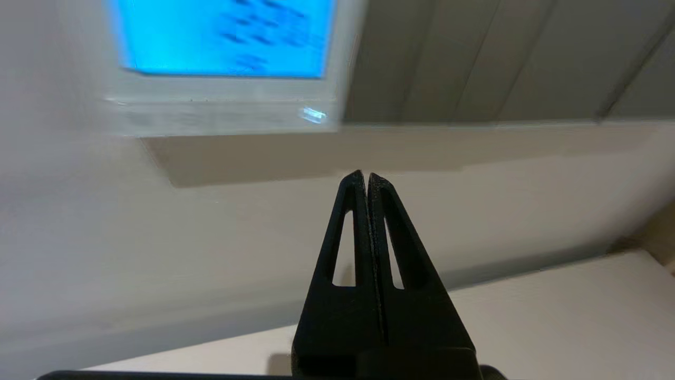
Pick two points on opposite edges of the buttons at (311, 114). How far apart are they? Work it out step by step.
Actual span ≈ 1.1 cm
Edge pixels: (301, 111), (325, 120)
Span in pixels = √((325 − 301)² + (120 − 111)²) = 26 px
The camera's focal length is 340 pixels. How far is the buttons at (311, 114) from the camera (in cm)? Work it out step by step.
Depth = focal length × actual span ÷ span in pixels = 340 × 1.1 ÷ 26 = 14.4 cm
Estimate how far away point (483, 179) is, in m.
0.247
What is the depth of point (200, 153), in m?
0.162
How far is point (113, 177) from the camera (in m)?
0.156
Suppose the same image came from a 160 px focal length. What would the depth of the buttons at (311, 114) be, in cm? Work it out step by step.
Depth = focal length × actual span ÷ span in pixels = 160 × 1.1 ÷ 26 = 6.8 cm
